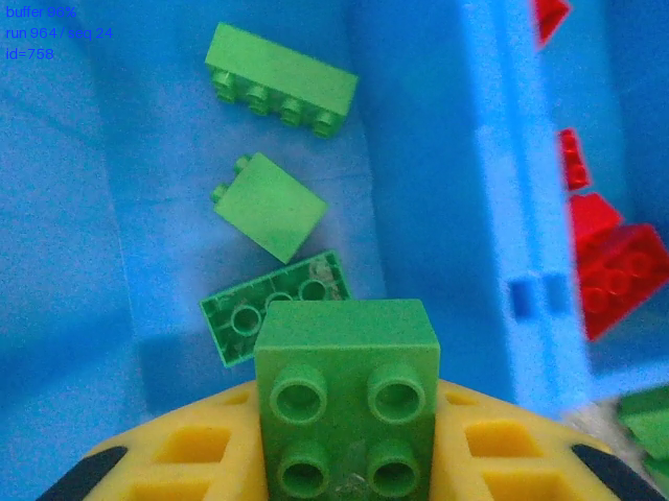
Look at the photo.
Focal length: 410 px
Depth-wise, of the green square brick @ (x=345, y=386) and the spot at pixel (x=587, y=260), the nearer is the green square brick @ (x=345, y=386).
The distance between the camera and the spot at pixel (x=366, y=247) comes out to 21.2 cm.
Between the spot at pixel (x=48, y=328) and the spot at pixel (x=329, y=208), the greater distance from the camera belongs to the spot at pixel (x=329, y=208).
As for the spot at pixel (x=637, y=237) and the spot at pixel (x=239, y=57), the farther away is the spot at pixel (x=637, y=237).
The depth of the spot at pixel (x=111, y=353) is 16.8 cm.
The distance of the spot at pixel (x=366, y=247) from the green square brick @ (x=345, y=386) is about 14.4 cm.
